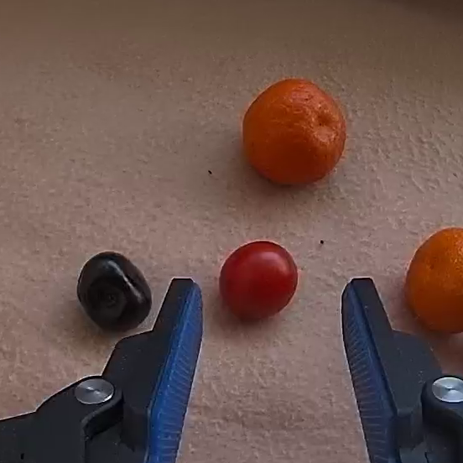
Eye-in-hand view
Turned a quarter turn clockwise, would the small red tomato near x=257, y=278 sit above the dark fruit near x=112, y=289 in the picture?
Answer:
No
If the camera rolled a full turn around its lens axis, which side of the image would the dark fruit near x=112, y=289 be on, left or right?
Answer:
Left
